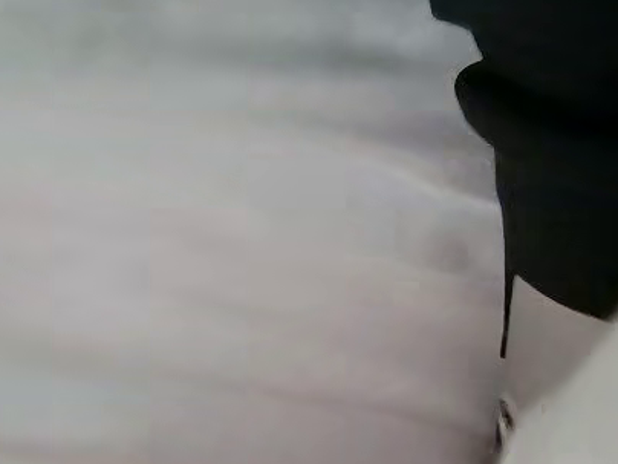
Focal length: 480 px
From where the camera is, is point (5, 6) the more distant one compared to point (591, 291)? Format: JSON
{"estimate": true}
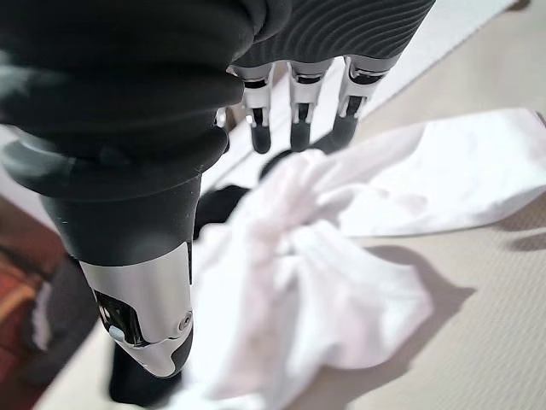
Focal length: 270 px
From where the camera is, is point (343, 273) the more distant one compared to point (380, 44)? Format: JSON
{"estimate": true}
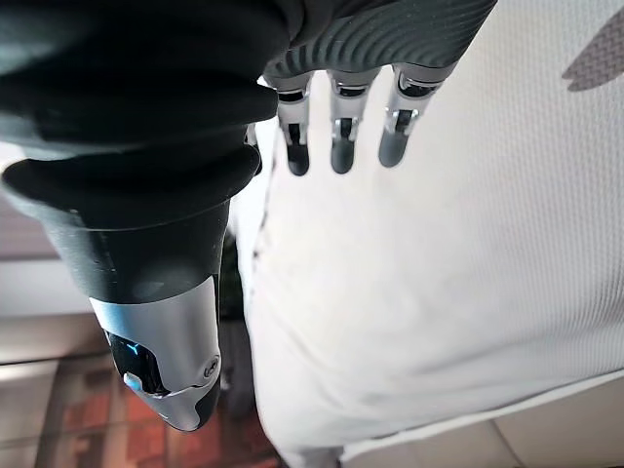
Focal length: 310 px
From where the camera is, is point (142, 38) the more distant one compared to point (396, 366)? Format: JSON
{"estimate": false}
